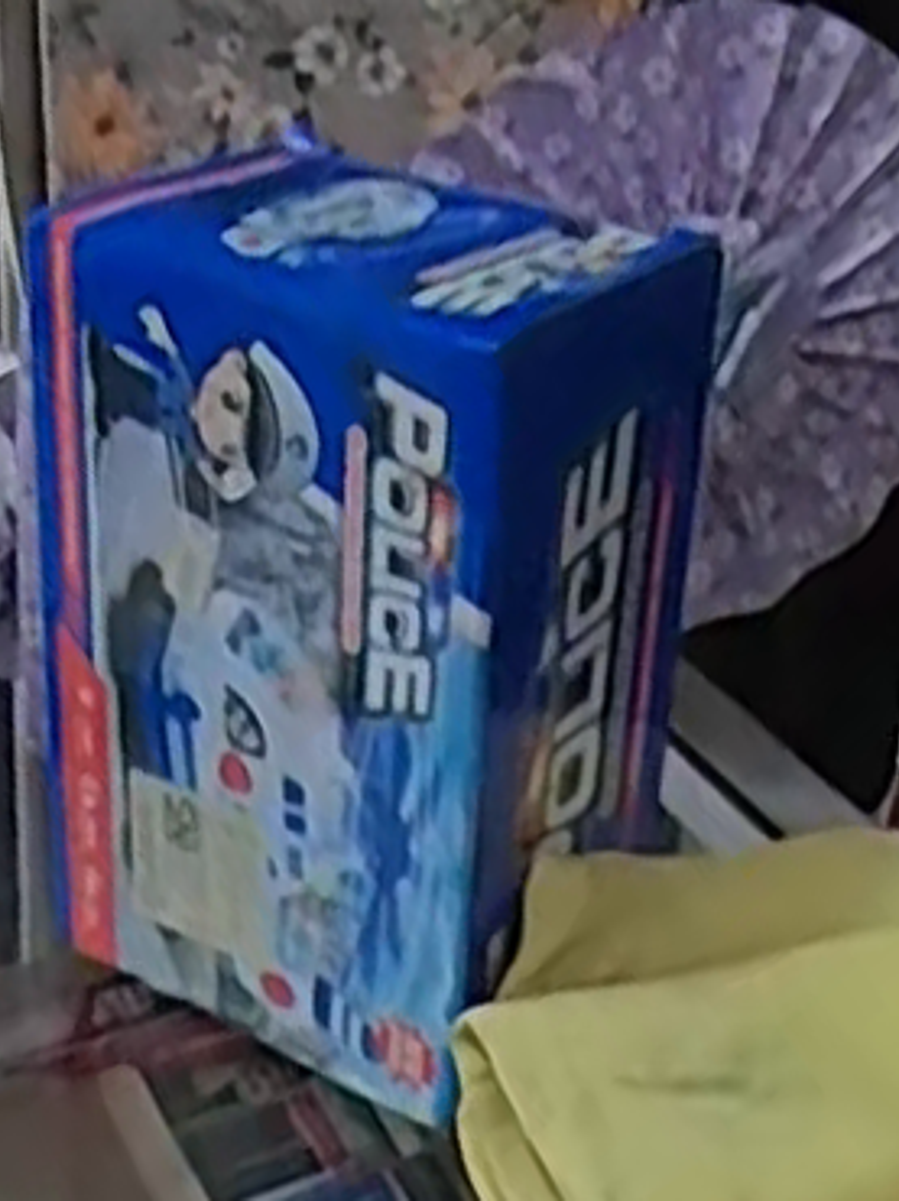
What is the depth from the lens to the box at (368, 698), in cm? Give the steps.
Opposite edges: (368, 162), (374, 1103)
Real size across the line of sight ≈ 22.1 cm
Size in the image = sqrt((374 - 368)^2 + (1103 - 162)^2) = 941 px
Focal length ≈ 1950 px
Depth = focal length * real size / size in the image = 1950 * 22.1 / 941 = 45.8 cm
